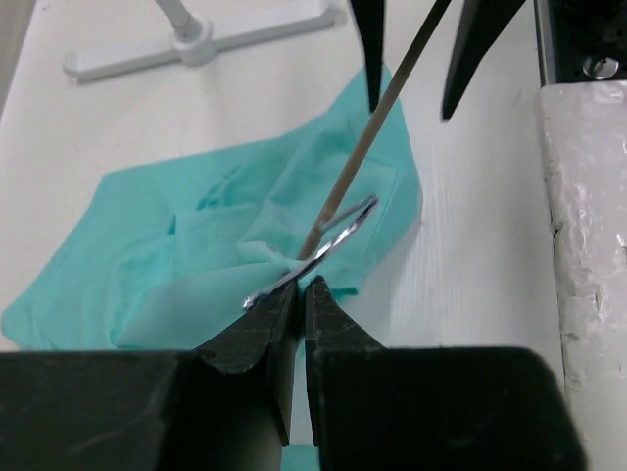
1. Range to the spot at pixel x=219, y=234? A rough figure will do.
40 centimeters
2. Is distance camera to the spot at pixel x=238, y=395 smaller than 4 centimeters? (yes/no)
No
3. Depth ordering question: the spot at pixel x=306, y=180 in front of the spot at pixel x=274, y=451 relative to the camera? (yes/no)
No
